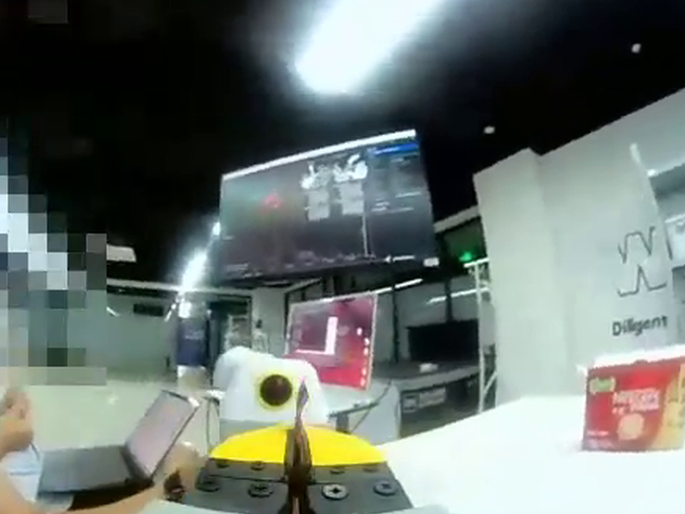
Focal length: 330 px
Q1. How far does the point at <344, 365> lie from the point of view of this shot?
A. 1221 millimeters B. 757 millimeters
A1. B

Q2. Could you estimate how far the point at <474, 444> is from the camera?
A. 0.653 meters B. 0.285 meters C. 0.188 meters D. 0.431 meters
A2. A

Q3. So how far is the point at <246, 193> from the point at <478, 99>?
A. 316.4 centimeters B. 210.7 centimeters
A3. B

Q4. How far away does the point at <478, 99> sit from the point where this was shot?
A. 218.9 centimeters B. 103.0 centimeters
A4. A

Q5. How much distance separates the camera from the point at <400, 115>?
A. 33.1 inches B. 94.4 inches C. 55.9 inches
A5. B

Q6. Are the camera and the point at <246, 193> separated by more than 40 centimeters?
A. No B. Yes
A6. B

